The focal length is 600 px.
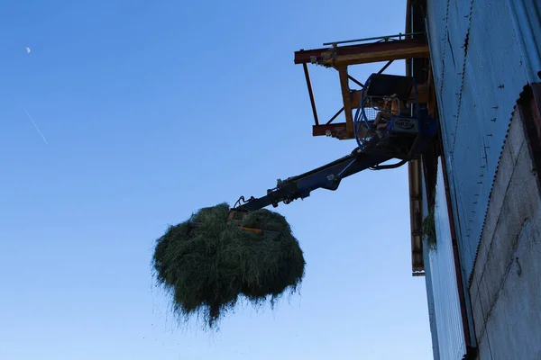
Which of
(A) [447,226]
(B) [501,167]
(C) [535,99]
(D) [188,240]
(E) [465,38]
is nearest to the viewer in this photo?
(C) [535,99]

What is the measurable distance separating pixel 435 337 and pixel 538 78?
11.5 meters

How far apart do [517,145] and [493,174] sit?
1.16 metres

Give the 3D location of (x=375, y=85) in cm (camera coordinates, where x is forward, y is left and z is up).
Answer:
(1176, -205, 186)

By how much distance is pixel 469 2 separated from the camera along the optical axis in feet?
22.1

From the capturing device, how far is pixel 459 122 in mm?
8047

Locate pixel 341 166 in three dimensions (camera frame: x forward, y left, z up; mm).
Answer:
(13094, -1539, 284)

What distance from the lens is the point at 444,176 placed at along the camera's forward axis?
9.84 m

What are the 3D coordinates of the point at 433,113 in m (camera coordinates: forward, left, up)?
(12.56, -3.40, 1.38)

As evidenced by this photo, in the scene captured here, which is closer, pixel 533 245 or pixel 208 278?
pixel 533 245

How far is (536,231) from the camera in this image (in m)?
4.45

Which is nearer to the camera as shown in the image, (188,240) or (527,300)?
(527,300)

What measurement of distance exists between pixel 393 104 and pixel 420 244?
991cm

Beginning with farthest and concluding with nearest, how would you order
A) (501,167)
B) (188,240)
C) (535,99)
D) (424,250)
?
(424,250) → (188,240) → (501,167) → (535,99)

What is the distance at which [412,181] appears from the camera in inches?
707

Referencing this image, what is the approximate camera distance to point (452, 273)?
31.5 ft

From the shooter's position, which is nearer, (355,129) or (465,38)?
(465,38)

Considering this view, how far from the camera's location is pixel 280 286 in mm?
11883

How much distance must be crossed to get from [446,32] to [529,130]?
453 cm

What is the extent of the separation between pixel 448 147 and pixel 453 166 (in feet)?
1.48

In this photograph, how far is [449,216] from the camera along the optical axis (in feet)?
30.6

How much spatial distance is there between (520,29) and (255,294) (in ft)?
26.5

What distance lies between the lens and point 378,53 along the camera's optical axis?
12.0m
